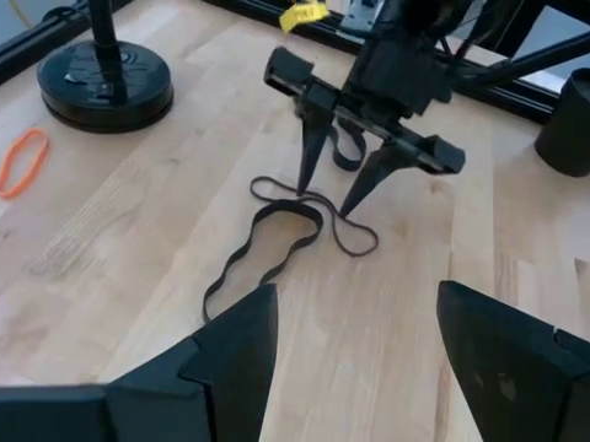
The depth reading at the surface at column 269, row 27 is 23 inches.
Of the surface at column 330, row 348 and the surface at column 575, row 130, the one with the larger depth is the surface at column 575, row 130.
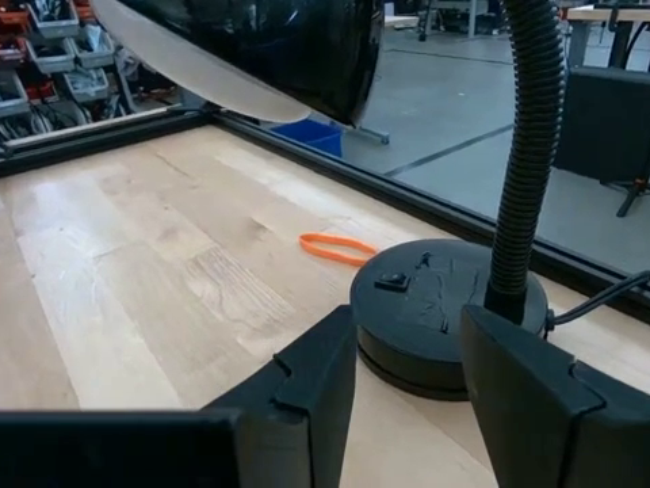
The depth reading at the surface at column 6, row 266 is 16 inches.
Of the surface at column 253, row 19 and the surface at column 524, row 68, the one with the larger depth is the surface at column 524, row 68.
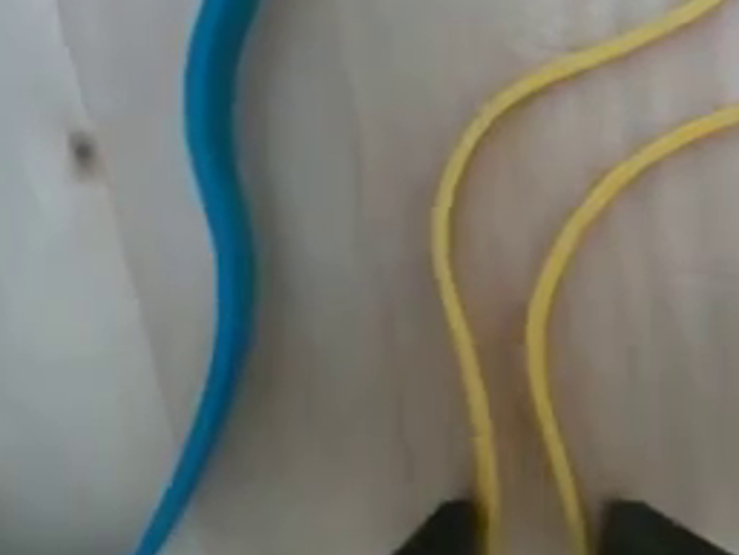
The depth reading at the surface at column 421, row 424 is 4 inches.
